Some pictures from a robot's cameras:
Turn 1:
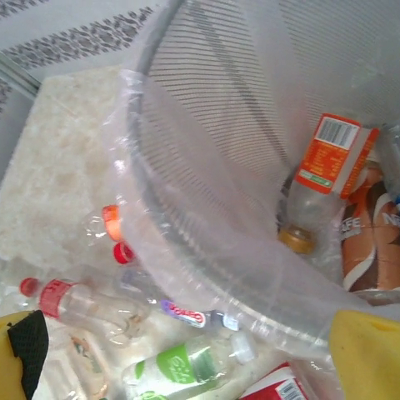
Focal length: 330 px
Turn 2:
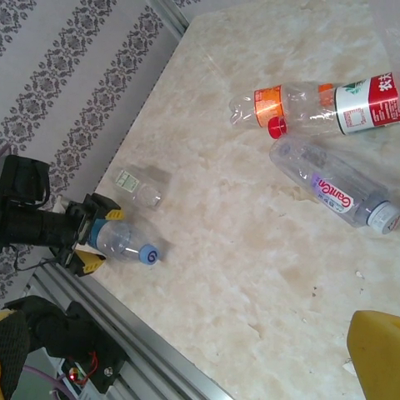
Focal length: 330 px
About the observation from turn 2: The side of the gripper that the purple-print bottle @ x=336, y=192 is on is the right.
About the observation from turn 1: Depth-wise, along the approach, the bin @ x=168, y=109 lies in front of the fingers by 14.1 centimeters.
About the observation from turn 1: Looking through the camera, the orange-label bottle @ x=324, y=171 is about 33.2 centimeters away.
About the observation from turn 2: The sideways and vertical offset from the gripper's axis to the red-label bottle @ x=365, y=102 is 21.3 centimeters to the right and 1.3 centimeters up.
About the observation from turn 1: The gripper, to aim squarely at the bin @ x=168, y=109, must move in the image up.
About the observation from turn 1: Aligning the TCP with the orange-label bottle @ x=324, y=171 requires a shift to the right.
